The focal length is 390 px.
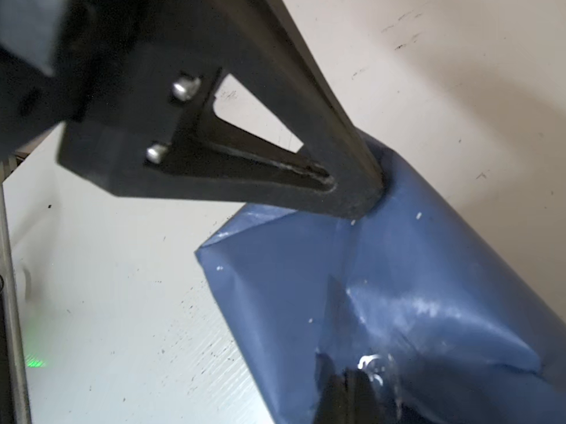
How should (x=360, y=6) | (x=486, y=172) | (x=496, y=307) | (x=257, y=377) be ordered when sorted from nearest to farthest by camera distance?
(x=496, y=307) → (x=257, y=377) → (x=486, y=172) → (x=360, y=6)

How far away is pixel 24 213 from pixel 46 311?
144mm

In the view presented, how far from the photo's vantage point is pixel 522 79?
0.240 meters

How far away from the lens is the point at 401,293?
0.110 m

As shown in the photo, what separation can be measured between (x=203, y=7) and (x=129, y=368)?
0.317m

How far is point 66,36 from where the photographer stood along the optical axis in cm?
6.9

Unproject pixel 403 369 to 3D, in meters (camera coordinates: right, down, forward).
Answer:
(0.033, 0.039, 0.103)

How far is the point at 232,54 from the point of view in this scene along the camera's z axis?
0.307 ft

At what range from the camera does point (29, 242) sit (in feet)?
1.594

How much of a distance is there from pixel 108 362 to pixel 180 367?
0.079m

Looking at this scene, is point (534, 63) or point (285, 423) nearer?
point (285, 423)

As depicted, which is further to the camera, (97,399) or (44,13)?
(97,399)

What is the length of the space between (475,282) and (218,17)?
9.1 cm

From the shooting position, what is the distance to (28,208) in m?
0.512

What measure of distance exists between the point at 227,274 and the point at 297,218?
30 millimetres

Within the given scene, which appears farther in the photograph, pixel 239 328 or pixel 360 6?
pixel 360 6

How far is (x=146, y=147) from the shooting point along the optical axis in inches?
4.32

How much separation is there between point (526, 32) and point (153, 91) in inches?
10.63

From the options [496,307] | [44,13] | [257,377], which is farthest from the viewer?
[257,377]

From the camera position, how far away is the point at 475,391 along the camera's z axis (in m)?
0.096

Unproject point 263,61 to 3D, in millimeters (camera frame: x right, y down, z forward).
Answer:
(-4, -35, 95)

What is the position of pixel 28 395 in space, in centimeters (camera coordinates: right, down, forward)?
(-22.1, 14.9, 40.1)

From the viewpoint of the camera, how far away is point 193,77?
0.323ft
